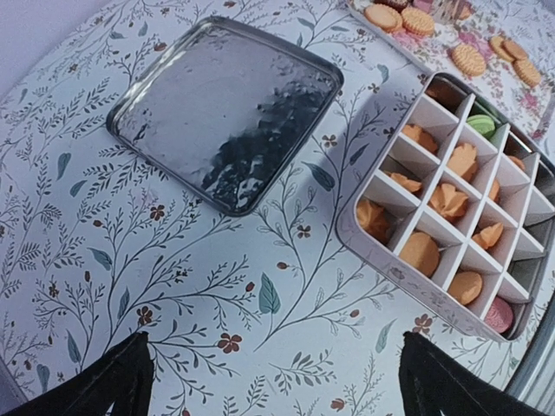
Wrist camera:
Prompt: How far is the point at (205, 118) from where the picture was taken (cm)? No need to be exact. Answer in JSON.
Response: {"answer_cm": 27}

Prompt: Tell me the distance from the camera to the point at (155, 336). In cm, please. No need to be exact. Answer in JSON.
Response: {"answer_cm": 22}

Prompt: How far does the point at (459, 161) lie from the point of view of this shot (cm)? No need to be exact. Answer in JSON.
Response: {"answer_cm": 22}

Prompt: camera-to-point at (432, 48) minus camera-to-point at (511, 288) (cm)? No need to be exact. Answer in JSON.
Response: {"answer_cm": 11}

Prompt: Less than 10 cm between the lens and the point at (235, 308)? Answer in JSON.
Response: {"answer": false}

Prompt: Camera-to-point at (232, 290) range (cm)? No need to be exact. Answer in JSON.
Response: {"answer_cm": 23}

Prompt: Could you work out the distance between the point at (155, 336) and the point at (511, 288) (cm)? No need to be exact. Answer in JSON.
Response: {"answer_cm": 30}

